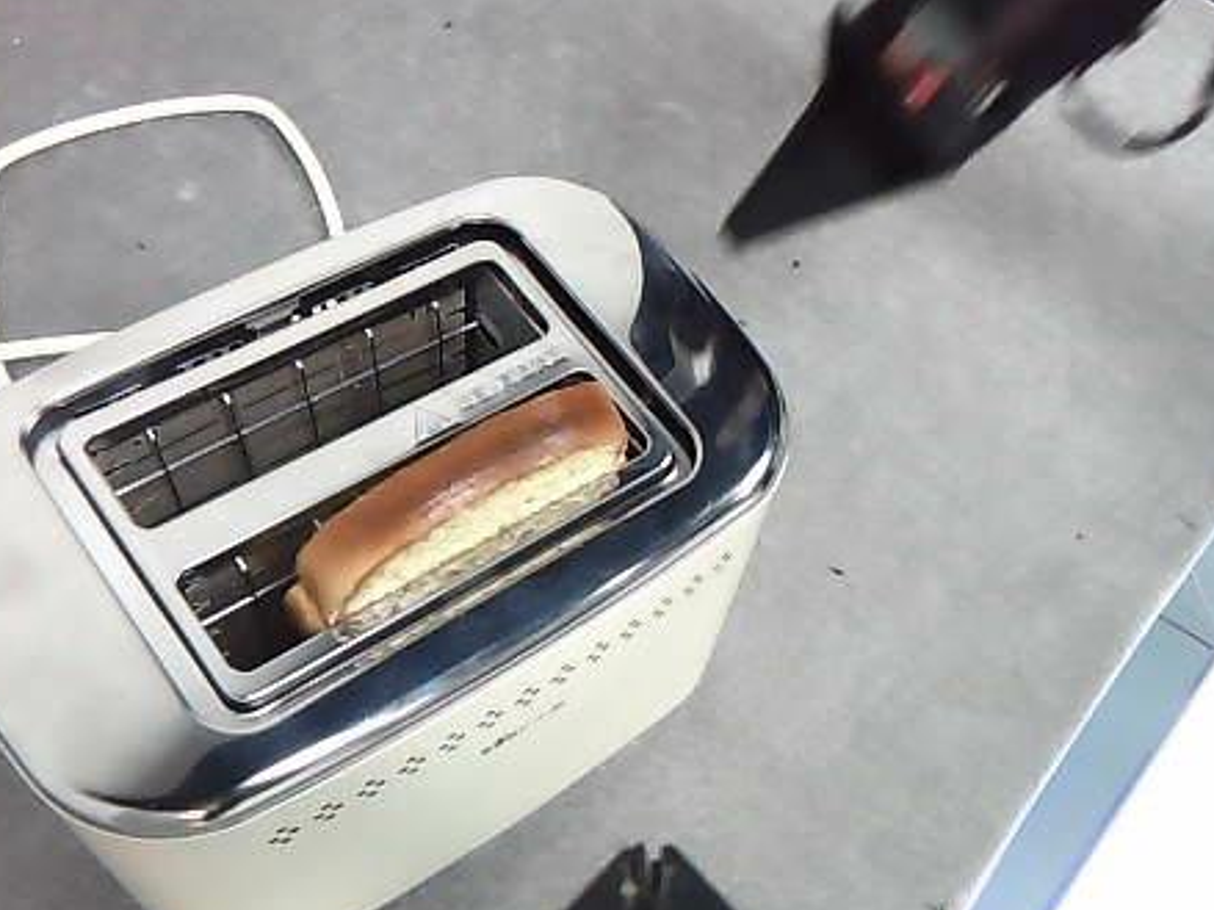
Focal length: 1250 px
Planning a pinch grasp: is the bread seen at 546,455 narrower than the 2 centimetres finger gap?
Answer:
no
